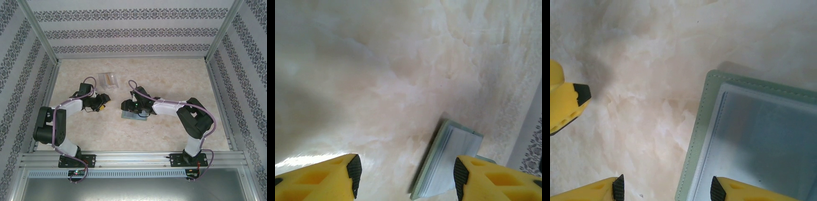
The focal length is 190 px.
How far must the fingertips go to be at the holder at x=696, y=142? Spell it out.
Four centimetres

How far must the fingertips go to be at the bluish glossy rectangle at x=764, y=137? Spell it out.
Six centimetres

